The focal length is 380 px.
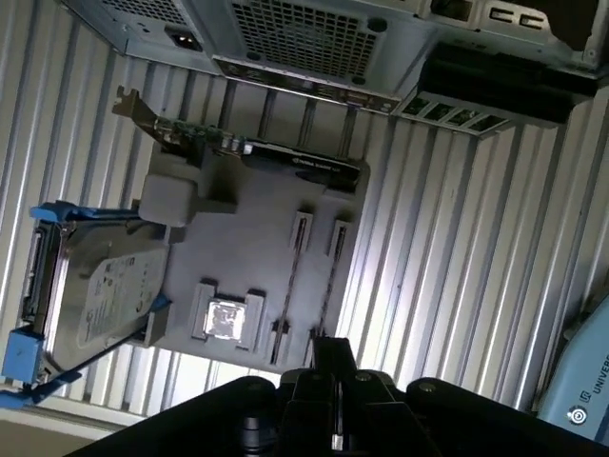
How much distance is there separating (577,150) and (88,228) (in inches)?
16.45

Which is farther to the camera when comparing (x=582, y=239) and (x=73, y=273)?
(x=582, y=239)

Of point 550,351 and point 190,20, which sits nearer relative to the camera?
point 190,20

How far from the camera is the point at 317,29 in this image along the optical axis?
22.3cm

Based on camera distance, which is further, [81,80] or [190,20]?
[81,80]

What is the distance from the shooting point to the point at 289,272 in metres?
0.356

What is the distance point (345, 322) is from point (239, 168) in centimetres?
17.8

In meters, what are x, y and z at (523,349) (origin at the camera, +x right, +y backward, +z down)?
(0.215, -0.366, 0.115)

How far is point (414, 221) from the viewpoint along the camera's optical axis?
14.18 inches

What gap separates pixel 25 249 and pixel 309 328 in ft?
0.954

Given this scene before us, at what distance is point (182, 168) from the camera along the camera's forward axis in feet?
1.160

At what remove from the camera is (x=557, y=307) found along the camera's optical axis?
1.193 ft

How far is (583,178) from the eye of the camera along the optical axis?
14.01 inches

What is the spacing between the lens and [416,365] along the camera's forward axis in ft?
1.206

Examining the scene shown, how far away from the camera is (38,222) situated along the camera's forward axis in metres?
0.210

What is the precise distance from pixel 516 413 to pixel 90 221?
0.775ft

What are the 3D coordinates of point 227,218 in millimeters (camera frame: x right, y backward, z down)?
(-73, -354, -13)
